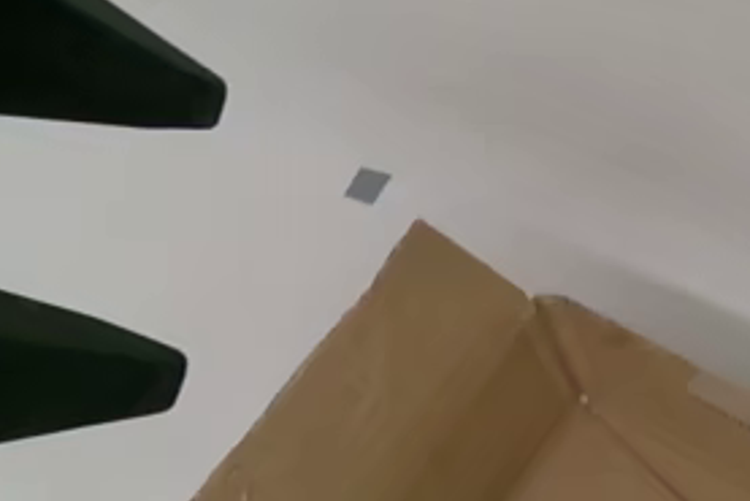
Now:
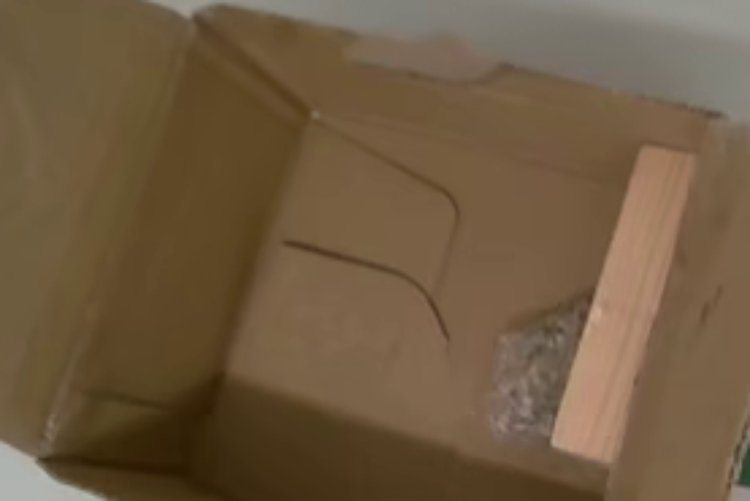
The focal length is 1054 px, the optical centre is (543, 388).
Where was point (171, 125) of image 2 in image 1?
[484, 390]
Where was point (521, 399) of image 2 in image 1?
out of view
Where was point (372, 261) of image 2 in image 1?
out of view
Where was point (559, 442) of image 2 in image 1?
out of view
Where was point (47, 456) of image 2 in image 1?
out of view
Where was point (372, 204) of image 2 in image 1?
out of view
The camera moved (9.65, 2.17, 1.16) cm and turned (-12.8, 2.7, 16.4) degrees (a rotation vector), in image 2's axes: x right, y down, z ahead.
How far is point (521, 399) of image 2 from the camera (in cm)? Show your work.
In image 1: out of view, so can't triangulate
Depth by eye: about 44.6 cm
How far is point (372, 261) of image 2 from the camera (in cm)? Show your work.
In image 1: out of view, so can't triangulate
Depth by eye: about 51.0 cm
